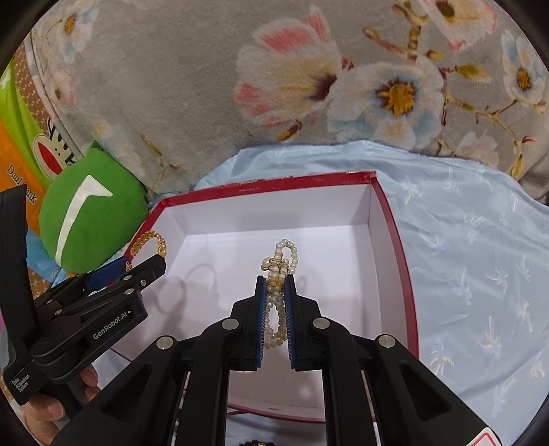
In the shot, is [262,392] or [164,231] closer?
[262,392]

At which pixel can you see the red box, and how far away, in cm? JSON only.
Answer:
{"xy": [390, 224], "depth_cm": 18.0}

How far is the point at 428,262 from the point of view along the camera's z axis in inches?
8.86

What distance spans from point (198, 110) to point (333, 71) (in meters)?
0.235

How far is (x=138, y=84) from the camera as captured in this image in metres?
0.255

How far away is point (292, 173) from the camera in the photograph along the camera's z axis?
0.345 meters

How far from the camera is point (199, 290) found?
0.285 meters

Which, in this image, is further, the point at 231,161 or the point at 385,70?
the point at 231,161

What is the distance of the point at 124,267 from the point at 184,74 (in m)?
0.302

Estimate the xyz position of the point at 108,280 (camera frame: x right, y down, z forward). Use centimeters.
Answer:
(-16.3, 4.9, 15.5)

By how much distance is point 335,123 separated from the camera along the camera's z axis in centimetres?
31.7

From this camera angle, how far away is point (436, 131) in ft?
0.902

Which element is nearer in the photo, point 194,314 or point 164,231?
point 194,314

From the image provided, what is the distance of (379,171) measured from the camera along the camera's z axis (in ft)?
0.990

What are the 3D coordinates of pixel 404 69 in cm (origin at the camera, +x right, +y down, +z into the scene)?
(18.7, -23.5, 19.9)

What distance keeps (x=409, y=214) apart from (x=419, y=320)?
156 millimetres

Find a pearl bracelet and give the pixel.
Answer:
(285,251)

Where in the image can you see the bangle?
(151,241)

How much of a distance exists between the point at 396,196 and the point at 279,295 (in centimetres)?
26.1

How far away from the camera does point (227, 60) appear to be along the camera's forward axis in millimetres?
236
